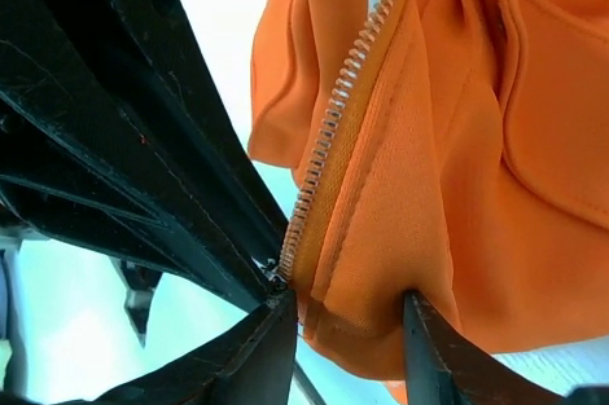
For someone standing in front of the camera and facing it, is the orange jacket at pixel (533,146) to their right or left? Left.
If the zipper teeth at pixel (349,75) were pushed toward the left edge of the photo, would it get horizontally farther from the orange jacket at pixel (533,146)? Yes.
Would a depth camera at this viewpoint give the orange jacket at pixel (533,146) a greater depth reading than the zipper teeth at pixel (349,75)? Yes.
